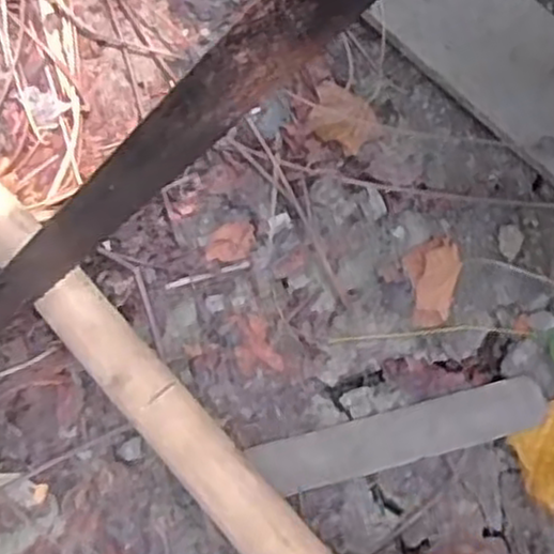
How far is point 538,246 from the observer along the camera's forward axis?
1.786 ft

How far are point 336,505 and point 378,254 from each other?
16.6 cm

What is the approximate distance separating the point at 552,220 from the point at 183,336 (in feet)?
0.87

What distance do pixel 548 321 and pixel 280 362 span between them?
0.599 feet

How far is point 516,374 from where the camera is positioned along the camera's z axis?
0.54 metres

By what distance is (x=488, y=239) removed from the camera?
0.55 m

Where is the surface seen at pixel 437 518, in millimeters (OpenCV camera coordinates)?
(103, 150, 530)

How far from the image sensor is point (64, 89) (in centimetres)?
56.8

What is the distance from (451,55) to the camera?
1.750 ft

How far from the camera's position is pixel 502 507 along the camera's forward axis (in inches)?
20.94

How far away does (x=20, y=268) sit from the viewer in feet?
1.28

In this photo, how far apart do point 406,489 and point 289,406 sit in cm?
9.1

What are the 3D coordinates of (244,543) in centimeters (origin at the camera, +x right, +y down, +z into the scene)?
(-1.8, 14.3, 45.8)

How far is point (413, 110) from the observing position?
21.79 inches

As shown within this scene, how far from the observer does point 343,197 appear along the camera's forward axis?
554mm

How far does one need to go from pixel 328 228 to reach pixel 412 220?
5.9 centimetres

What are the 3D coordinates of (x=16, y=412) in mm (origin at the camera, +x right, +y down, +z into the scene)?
(-173, 87, 544)

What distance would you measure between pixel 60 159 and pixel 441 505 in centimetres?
35.0
